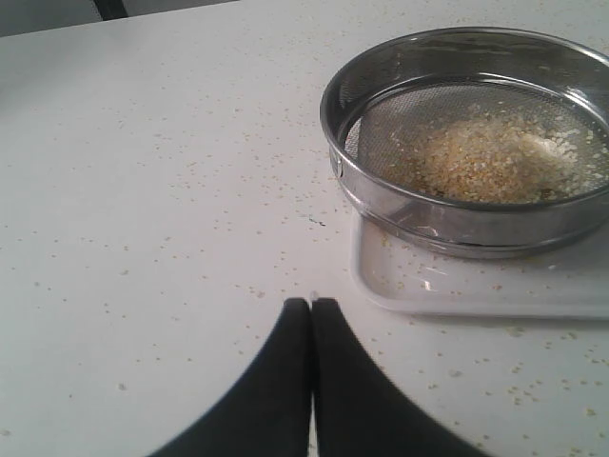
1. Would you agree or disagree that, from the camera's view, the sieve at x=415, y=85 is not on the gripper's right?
disagree
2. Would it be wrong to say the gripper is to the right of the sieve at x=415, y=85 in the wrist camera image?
yes
